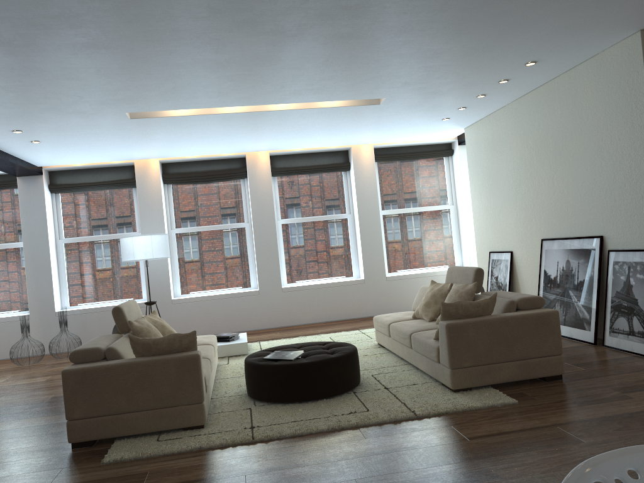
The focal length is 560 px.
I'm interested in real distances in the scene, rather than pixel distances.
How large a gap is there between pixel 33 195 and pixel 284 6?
267 inches

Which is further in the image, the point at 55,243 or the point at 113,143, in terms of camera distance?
the point at 55,243

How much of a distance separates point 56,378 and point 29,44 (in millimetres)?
4319

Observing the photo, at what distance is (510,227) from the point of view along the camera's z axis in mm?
7851

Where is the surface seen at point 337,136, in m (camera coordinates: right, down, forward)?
(0.24, -1.64, 8.67)

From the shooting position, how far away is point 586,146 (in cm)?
602

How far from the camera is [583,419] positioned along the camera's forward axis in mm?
3693

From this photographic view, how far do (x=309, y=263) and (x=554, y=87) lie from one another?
503cm

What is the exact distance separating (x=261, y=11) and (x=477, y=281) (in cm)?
330

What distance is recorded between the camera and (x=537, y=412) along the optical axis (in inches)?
154

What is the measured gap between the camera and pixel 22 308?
30.3 feet

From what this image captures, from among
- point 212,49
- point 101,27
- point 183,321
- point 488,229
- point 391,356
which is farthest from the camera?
point 183,321

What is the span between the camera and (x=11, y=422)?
16.5 feet

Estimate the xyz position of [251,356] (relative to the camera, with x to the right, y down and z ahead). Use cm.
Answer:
(-66, 106, 517)

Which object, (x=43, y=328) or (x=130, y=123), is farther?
(x=43, y=328)

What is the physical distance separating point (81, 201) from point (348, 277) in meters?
4.77

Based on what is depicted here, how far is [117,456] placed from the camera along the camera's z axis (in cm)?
376

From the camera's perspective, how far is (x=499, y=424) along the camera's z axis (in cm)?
375

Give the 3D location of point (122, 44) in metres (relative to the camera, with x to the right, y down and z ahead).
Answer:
(-1.53, -1.51, 4.30)

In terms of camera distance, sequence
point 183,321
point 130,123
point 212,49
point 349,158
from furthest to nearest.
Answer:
point 349,158 > point 183,321 > point 130,123 > point 212,49

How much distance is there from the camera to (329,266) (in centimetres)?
1001

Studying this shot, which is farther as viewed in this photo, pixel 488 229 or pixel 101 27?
pixel 488 229

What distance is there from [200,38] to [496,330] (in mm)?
3312
